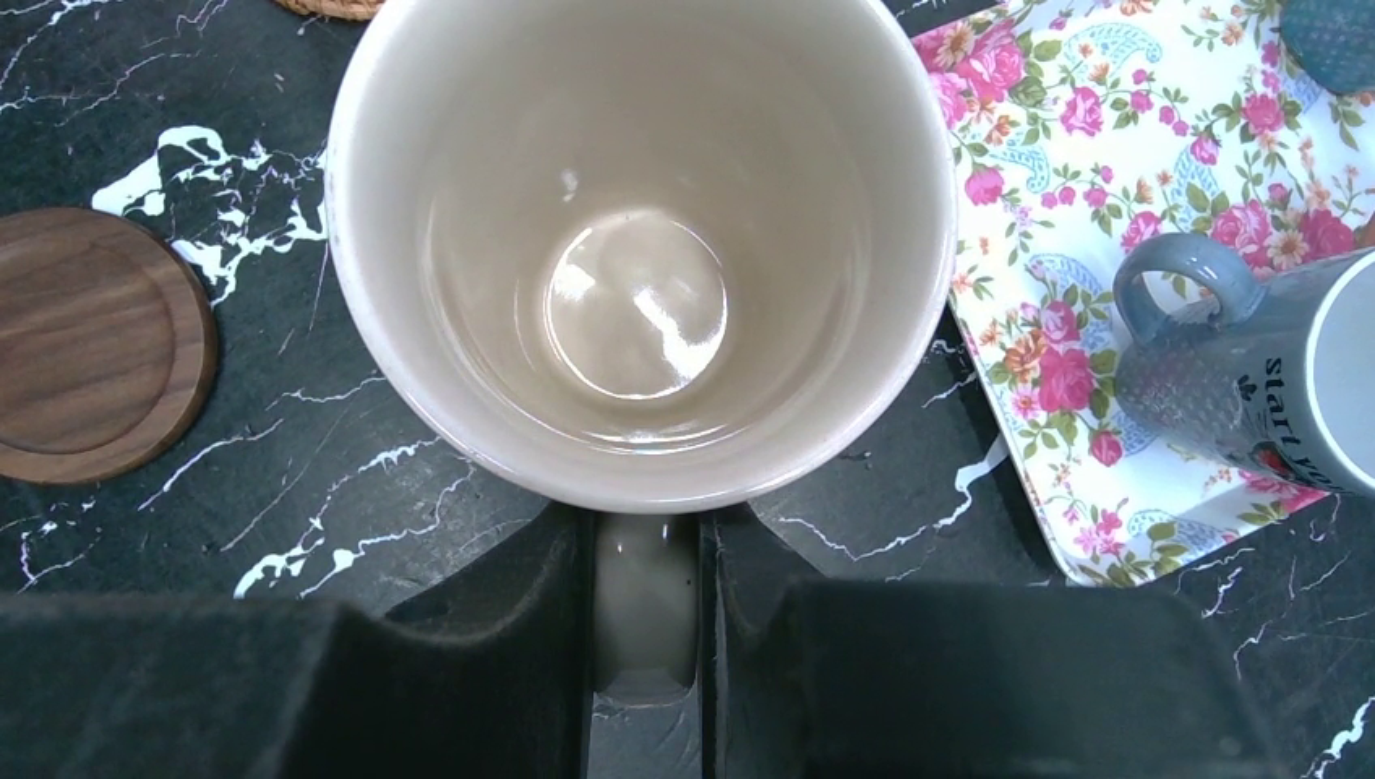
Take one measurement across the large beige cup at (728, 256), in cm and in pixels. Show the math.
Physical span ≈ 8.8 cm
Endpoints: (333, 256), (950, 256)
Apparent span = 950 − 333 = 617 px
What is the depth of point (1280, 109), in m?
0.277
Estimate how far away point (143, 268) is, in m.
0.227
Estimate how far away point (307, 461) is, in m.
0.237
